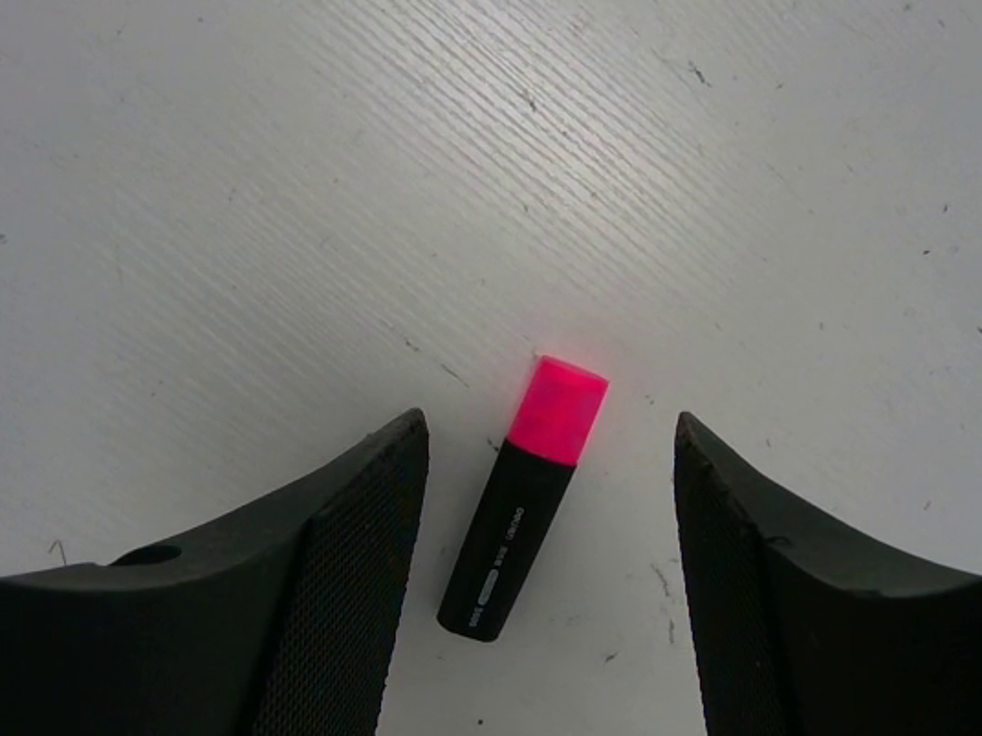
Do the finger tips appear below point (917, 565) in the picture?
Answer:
Nope.
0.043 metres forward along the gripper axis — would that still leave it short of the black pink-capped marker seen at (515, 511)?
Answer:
nope
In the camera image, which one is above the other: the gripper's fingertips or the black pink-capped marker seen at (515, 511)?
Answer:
The gripper's fingertips appear above the black pink-capped marker seen at (515, 511) in the camera image.
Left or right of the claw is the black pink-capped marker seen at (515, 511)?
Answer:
In the photo, the black pink-capped marker seen at (515, 511) is found to the left of the gripper.
